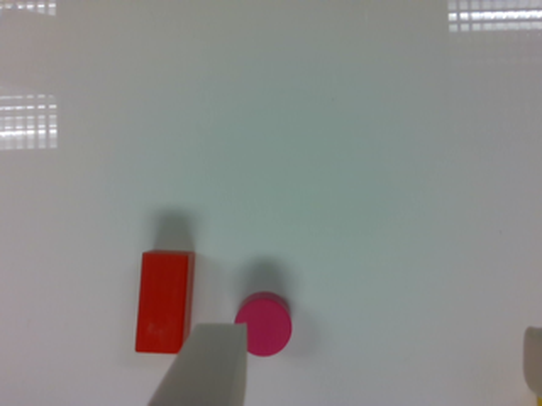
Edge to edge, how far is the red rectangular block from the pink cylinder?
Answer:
2.9 centimetres
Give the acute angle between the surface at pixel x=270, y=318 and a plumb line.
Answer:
88 degrees
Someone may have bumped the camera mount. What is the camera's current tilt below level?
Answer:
88 degrees
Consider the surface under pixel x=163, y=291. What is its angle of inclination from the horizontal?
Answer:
1 degree
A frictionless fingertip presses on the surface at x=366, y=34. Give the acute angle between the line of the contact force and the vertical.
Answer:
0 degrees
